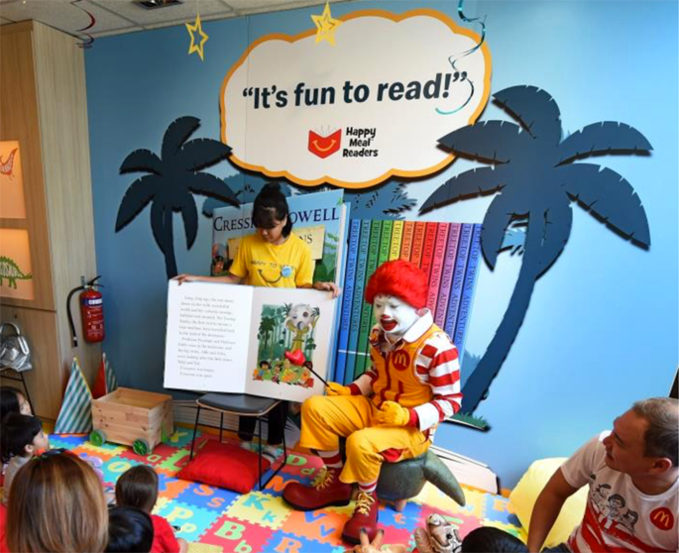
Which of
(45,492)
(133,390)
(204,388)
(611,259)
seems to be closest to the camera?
(45,492)

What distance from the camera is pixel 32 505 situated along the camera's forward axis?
3.43ft

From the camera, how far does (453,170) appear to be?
7.32ft

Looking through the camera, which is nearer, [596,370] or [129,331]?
[596,370]

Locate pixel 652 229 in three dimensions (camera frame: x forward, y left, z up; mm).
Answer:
(1966, -1466, 220)

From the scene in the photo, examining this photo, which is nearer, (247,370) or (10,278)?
(247,370)

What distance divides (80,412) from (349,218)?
2235mm

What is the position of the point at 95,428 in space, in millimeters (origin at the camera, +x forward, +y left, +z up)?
(2703, 1569, -979)

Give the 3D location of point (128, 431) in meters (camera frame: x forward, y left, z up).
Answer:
(2.63, 1.32, -0.97)

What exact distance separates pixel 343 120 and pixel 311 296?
1011 mm

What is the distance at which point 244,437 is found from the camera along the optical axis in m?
2.66

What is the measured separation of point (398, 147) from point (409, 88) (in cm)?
30

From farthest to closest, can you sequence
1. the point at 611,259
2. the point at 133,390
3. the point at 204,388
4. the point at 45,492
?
the point at 133,390, the point at 204,388, the point at 611,259, the point at 45,492

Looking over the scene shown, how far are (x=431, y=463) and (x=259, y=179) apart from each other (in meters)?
1.86

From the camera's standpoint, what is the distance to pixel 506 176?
7.07 ft

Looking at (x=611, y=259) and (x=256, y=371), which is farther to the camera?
(x=256, y=371)

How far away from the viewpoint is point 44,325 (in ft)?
9.46

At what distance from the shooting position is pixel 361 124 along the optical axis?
235cm

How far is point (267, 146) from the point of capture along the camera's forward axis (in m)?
2.55

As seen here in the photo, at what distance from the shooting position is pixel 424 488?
2.38 metres

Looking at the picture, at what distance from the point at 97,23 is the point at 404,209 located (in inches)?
89.6

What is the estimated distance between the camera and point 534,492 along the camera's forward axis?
2.03m

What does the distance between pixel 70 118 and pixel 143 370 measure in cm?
182
